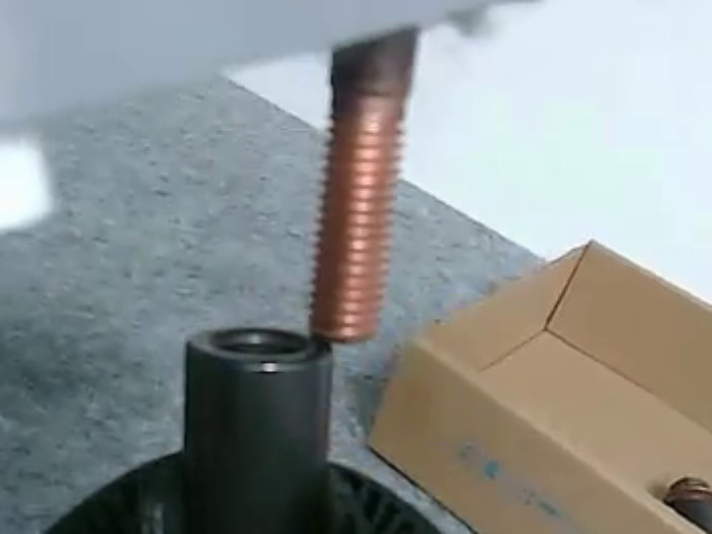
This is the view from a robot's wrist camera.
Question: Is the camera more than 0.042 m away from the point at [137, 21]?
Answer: yes

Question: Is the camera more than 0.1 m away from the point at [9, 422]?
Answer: yes

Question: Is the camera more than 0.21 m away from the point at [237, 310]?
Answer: yes

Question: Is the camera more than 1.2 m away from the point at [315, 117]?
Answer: no

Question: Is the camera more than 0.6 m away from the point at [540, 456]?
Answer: no

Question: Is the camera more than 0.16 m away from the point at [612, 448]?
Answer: yes

